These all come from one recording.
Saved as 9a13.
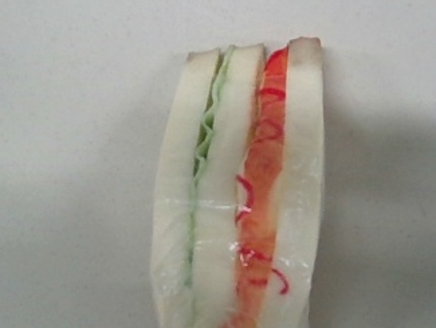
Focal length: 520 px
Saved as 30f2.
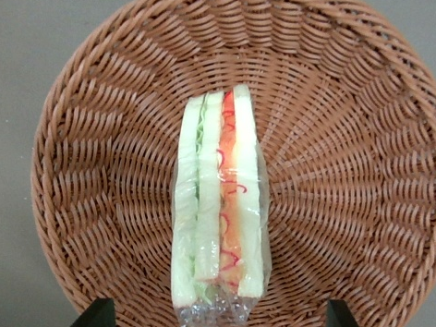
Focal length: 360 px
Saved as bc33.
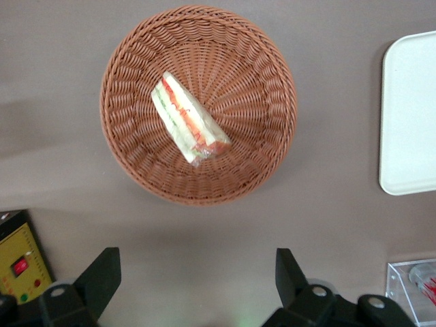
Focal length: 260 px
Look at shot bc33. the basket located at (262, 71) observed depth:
397mm
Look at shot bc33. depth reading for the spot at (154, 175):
443mm
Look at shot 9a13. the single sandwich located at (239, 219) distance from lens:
134mm
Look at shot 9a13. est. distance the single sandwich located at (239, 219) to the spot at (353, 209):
83mm
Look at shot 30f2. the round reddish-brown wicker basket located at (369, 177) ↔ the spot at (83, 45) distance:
222mm
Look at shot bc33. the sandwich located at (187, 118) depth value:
349mm
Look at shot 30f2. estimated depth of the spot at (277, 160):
273mm
